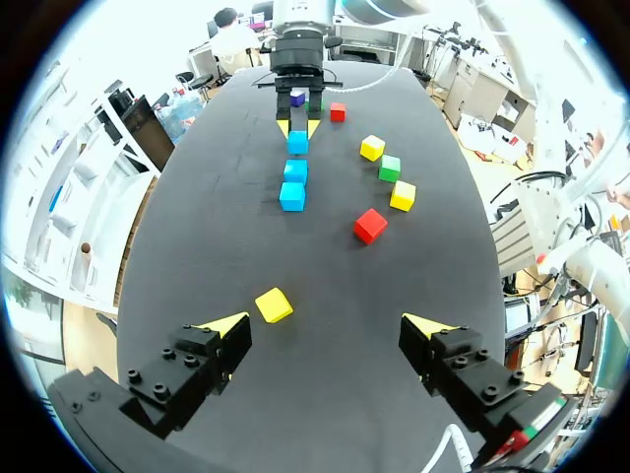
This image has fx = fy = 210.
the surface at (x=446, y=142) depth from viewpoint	0.371m
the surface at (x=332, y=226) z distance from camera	0.290m
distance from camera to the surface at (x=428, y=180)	0.323m
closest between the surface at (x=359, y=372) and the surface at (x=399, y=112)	The surface at (x=359, y=372)
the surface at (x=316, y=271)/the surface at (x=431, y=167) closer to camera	The surface at (x=316, y=271)
